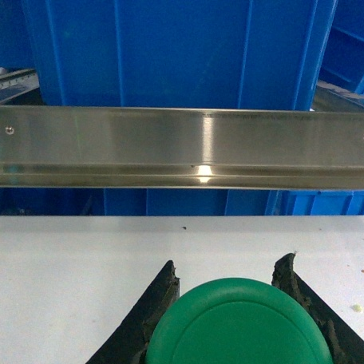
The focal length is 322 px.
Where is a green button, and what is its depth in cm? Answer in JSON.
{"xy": [239, 335], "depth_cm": 6.5}
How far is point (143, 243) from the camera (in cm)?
42.9
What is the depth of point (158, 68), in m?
0.348
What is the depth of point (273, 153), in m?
0.367
